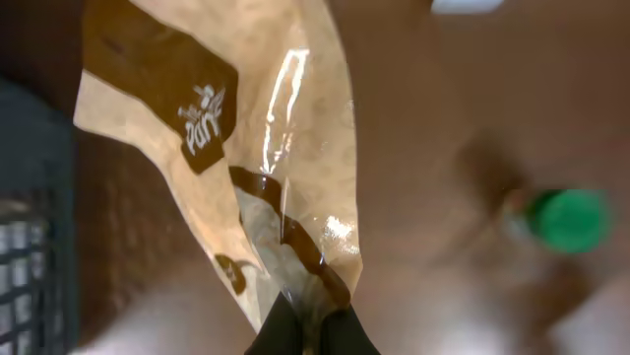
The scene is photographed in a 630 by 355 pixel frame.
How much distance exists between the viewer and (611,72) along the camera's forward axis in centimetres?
42.2

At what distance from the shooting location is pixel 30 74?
41.0 cm

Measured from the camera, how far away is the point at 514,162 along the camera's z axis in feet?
1.381

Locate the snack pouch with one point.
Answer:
(266, 138)

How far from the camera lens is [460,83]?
41.9cm

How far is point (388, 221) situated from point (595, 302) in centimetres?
29.9

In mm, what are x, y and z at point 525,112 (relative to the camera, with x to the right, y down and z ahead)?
(279, -88, 421)

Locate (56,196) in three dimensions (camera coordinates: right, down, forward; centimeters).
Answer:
(-33.1, 2.3, 40.5)

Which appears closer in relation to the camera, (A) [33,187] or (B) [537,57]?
(A) [33,187]

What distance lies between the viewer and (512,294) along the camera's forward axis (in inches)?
16.59

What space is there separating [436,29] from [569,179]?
0.268m

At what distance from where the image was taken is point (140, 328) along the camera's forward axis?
414 mm

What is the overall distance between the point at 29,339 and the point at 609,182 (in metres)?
0.735

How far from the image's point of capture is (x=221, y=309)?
16.36 inches

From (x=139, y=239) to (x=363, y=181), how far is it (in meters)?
0.301

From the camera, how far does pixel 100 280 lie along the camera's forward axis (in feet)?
1.354
